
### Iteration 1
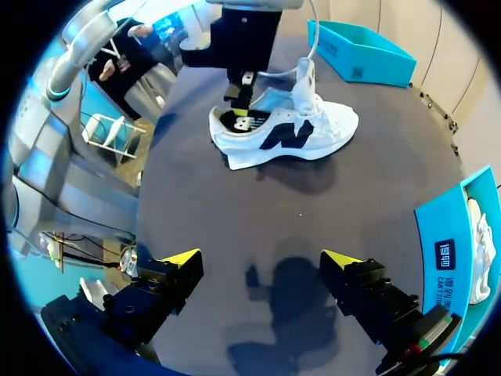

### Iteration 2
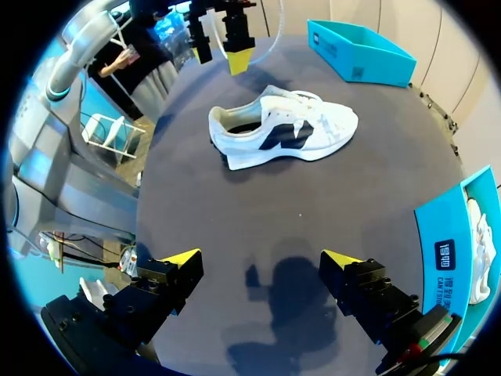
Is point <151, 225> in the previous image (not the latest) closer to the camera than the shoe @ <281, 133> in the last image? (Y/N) N
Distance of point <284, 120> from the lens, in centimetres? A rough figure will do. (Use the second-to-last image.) 23
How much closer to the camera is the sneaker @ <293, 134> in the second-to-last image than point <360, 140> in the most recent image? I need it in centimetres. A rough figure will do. 4
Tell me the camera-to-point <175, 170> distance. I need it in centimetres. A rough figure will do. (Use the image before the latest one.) 36
